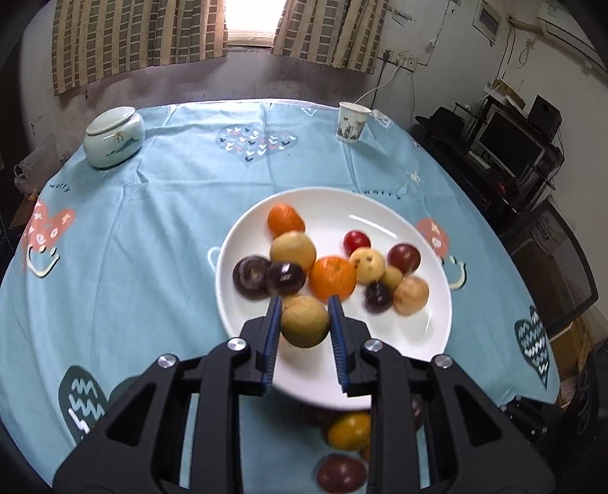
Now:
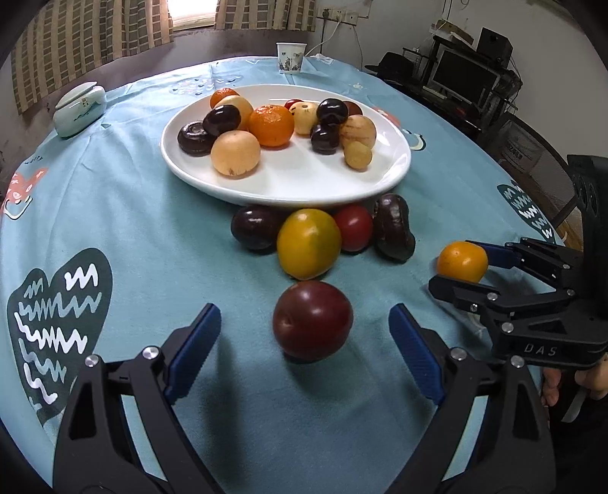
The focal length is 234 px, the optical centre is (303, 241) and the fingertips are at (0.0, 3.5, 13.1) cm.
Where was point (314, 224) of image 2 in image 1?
[359, 427]
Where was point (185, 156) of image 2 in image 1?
[241, 302]
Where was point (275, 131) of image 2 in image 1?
[337, 294]
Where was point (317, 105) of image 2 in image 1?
[382, 258]
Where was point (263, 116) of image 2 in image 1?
[326, 273]
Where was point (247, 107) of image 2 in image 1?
[311, 255]
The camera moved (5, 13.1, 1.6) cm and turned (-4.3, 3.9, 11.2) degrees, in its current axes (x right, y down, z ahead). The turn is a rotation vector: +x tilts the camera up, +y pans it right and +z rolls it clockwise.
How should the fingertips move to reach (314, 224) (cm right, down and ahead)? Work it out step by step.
Same point in image 1: (359, 427)
Lens distortion: too large to triangulate
Estimated depth ≈ 12.8 cm
Right of the camera = (x - centre x) · depth / focal length = (314 - 303) · 12.8 / 234 = 0.6 cm
Down from the camera = (y - centre y) · depth / focal length = (224 - 241) · 12.8 / 234 = -0.9 cm
From the fingertips = (right, down, depth) - fingertips = (0.6, -0.9, 12.8) - (0.0, 3.5, 13.1) = (0.6, -4.4, -0.3) cm
Between the fingers? no
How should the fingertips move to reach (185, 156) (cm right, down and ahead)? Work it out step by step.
Same point in image 1: (241, 302)
Lens distortion: too large to triangulate
Estimated depth ≈ 19.1 cm
Right of the camera ≈ -11.2 cm
Down from the camera ≈ -8.0 cm
From the fingertips = (right, down, depth) - fingertips = (-11.2, -8.0, 19.1) - (0.0, 3.5, 13.1) = (-11.2, -11.5, 6.0) cm
Between the fingers? no
